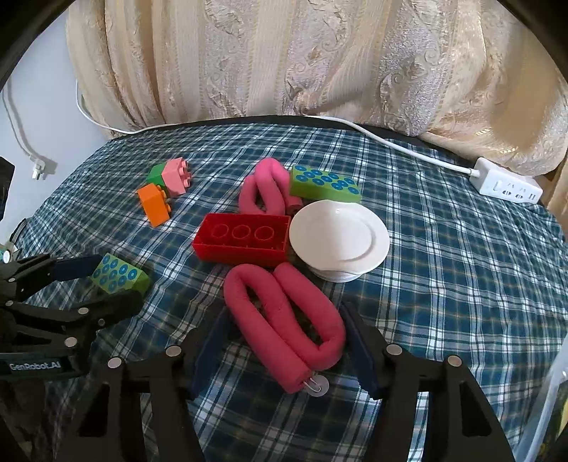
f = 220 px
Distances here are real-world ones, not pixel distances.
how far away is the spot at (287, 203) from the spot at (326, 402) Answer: Roughly 141 mm.
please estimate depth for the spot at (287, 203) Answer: Roughly 170 mm.
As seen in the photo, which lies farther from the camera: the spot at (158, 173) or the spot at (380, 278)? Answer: The spot at (158, 173).
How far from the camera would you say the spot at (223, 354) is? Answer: Roughly 112 mm.
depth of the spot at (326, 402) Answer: Roughly 93 mm.
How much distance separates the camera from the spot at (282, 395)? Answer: Roughly 97 mm.
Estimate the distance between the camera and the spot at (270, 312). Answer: Roughly 113 mm.
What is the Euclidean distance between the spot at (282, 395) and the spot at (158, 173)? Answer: Roughly 228 mm.
